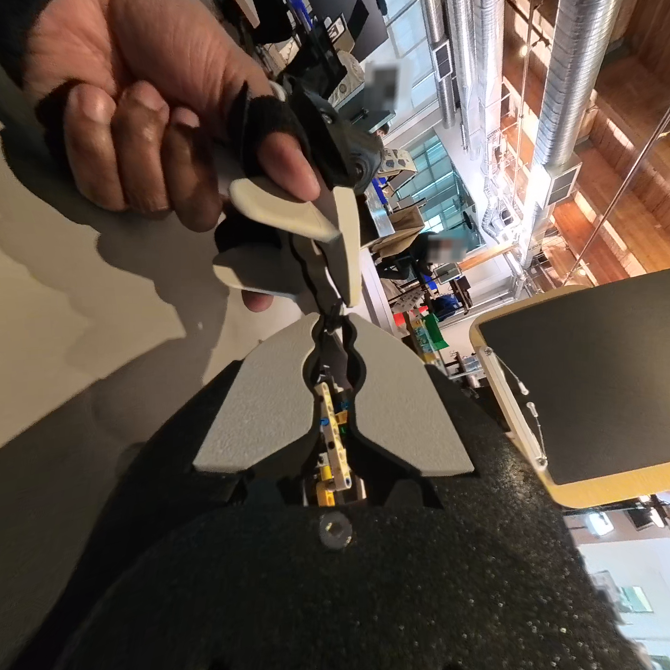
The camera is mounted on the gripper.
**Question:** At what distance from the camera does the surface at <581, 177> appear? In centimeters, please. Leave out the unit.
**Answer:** 392.1

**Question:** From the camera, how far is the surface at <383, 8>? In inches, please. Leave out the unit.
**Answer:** 176.0

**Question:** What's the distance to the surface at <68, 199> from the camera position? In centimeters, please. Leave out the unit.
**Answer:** 14.2

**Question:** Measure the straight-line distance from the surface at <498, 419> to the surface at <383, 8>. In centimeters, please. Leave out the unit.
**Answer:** 631.2

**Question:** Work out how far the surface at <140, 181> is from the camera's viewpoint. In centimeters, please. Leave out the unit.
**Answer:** 12.6

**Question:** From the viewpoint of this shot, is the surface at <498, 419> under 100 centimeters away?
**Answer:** No

